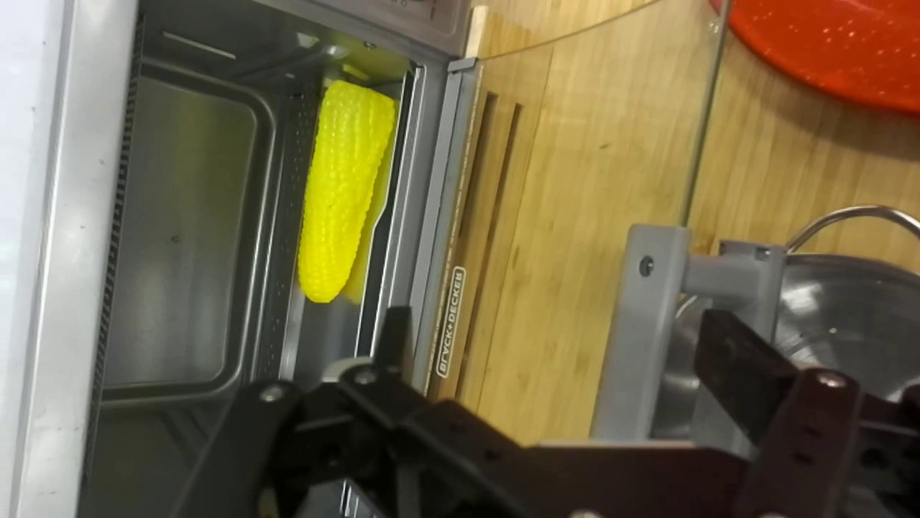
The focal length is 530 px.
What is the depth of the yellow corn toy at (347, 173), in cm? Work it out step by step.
Physical span ≈ 15.7 cm
Endpoints: (324, 302), (364, 87)
Span in pixels = √((364 − 324)² + (302 − 87)²) = 219 px
Distance = focal length × physical span / span in pixels = 530 × 15.7 / 219 = 38.0 cm
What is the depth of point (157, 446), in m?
0.390
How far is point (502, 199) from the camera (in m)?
0.361
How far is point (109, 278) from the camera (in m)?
0.266
